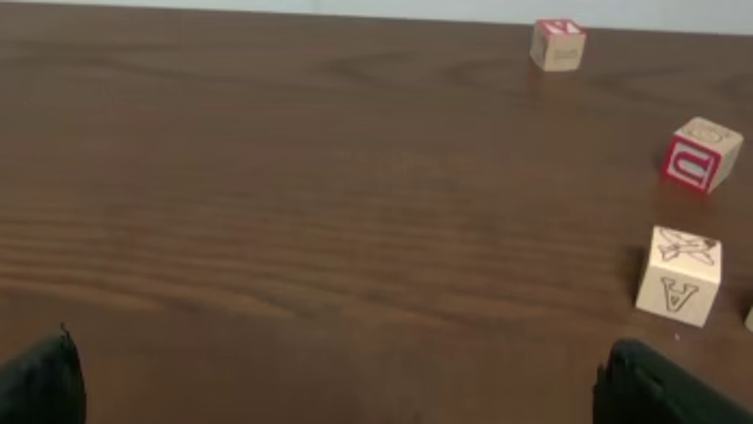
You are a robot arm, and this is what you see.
Does a leftward nudge carry the pale block at pixel <680, 280> toward the centre or away from the centre of the image?
Toward the centre.
Suppose the red-faced cube at pixel <706, 146> stays put and the gripper edges right from the camera's view. Does the gap between them shrink?
Yes.
If the gripper and the pale block at pixel <680, 280> were listed in the camera's left-to-right order, would the pale block at pixel <680, 280> come first?
No.
For the longest reach from an image edge to the red-faced cube at pixel <706, 146>, should the arm enter from the right or left edge?
Left.
